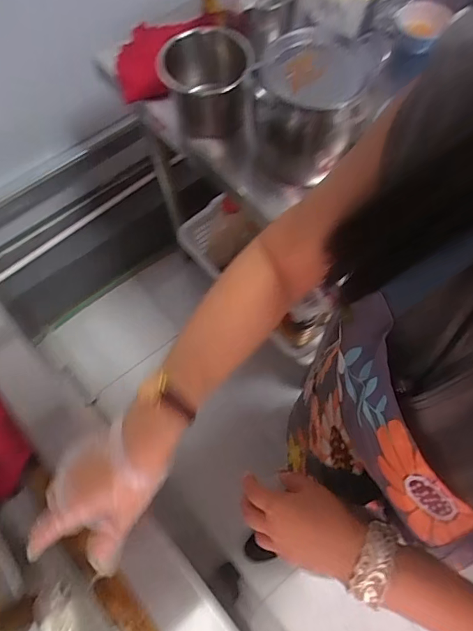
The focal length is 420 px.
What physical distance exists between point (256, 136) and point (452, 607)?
2.137 feet

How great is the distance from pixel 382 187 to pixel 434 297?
8.3cm

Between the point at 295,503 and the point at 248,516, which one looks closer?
the point at 295,503

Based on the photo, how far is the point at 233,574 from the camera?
1.11m

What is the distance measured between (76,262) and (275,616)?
115.4cm

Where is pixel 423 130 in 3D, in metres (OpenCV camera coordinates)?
(0.112, -0.110, 0.248)

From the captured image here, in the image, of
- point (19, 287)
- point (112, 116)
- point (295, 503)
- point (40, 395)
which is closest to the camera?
point (295, 503)

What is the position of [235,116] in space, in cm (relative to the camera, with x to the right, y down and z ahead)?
(-0.2, -35.3, 74.0)

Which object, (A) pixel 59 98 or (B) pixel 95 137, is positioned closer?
(A) pixel 59 98

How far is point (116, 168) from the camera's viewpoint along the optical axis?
4.303 feet

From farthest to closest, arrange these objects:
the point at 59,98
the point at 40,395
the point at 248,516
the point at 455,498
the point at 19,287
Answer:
the point at 19,287, the point at 59,98, the point at 40,395, the point at 248,516, the point at 455,498

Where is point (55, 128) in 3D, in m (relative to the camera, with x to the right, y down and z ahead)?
(-0.447, -0.461, 1.028)

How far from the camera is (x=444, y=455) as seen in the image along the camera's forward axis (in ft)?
0.80

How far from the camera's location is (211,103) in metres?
0.68

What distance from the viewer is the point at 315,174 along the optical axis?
2.268 feet

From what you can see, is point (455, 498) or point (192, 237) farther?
point (192, 237)

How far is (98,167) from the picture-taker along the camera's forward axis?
1.26 m

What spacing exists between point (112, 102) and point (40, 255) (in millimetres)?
515

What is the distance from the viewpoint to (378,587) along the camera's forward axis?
13.02 inches

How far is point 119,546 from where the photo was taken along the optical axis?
35.5 cm

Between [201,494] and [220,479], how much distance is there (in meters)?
0.07

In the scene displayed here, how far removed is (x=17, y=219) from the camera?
122.5cm

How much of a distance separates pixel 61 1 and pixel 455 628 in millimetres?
832
